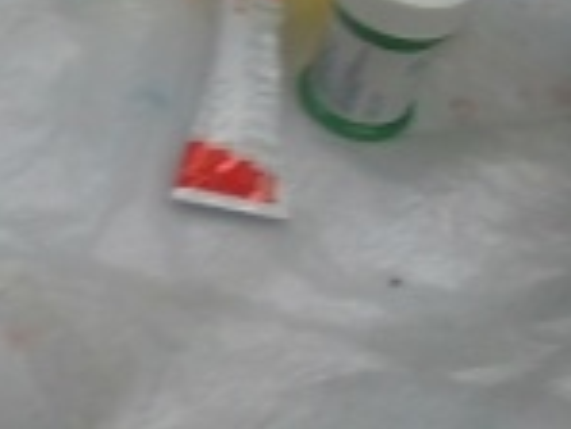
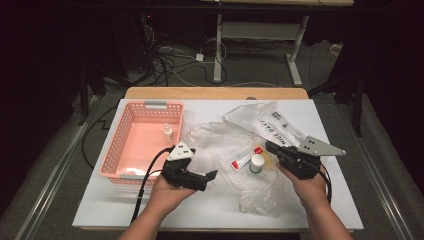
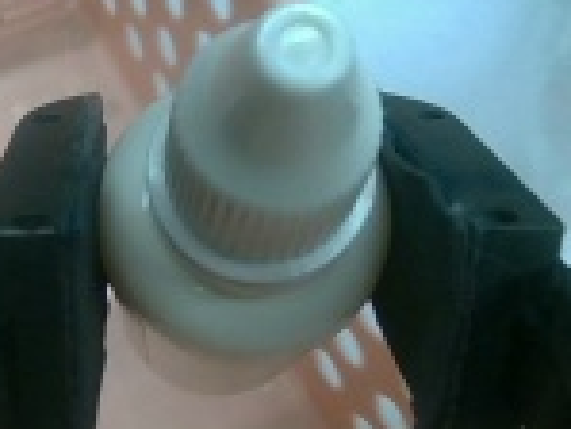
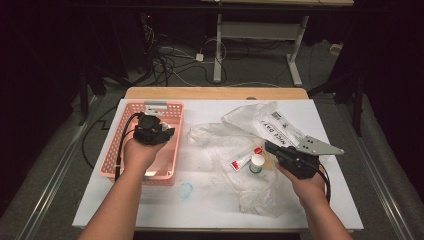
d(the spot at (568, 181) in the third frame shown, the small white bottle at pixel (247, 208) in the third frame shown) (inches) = 6
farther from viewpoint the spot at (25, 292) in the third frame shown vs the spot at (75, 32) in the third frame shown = spot at (75, 32) in the third frame shown
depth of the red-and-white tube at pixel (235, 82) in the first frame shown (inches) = 10
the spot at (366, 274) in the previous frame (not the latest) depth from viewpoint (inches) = 4
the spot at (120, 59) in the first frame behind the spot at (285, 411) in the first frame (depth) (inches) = 2
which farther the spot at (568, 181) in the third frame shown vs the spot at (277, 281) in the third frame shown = spot at (568, 181) in the third frame shown
